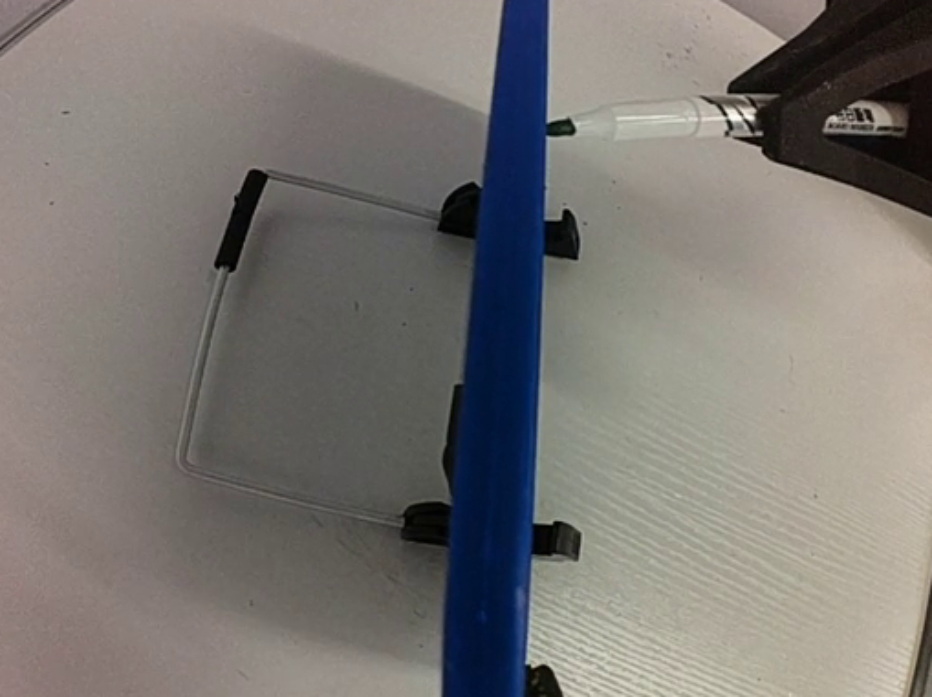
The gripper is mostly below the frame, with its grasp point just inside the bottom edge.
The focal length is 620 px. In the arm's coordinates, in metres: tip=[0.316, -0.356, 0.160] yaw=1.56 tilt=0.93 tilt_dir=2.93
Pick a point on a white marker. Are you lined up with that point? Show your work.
White marker: pixel (700, 116)
Spot straight below the gripper: (409, 666)
Error right in the image ≈ 0.037 m
Error up in the image ≈ 0.111 m
Image right, in the arm's axes = (cos(yaw), sin(yaw)) = (cos(1.56), sin(1.56)) = (0.011, 1.000)
Image up, in the arm's axes = (-sin(yaw), cos(yaw)) = (-1.000, 0.011)
Move = error right * image right + error up * image up = 0.037 * (0.011, 1.000) + 0.111 * (-1.000, 0.011) = (-0.111, 0.038) m
New position = tip + move = (0.316, -0.356) + (-0.111, 0.038) = (0.205, -0.318) m
Length of the move = sqrt((-0.111)^2 + 0.038^2) = 0.117 m
Lined up (within 0.02 m)? 0.117 >= 0.02, so no
